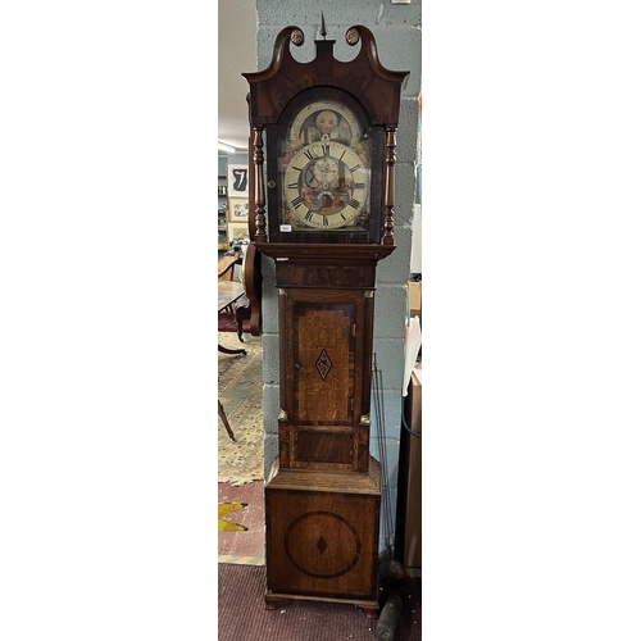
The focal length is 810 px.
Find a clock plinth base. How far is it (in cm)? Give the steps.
Location: (323, 536)
Edge pixels: (319, 471), (327, 600)
Apparent span = √((327 − 319)² + (600 − 471)²) = 129 px
True span ≈ 52.1 cm
Distance = focal length × true span / apparent span = 810 × 52.1 / 129 = 327.1 cm
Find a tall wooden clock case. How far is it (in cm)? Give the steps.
Location: (326, 303)
Edge pixels: (321, 31), (326, 595)
Apparent span = √((326 − 321)² + (595 − 31)²) = 564 px
True span ≈ 212.9 cm
Distance = focal length × true span / apparent span = 810 × 212.9 / 564 = 305.8 cm
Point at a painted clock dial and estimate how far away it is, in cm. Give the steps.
Location: (324, 169)
Edge pixels: (323, 230), (326, 100)
Apparent span = √((326 − 323)² + (230 − 100)²) = 130 px
True span ≈ 47.3 cm
Distance = focal length × true span / apparent span = 810 × 47.3 / 130 = 294.7 cm
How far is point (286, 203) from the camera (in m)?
3.013
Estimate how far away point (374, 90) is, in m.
2.882
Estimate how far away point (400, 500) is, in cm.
368.1
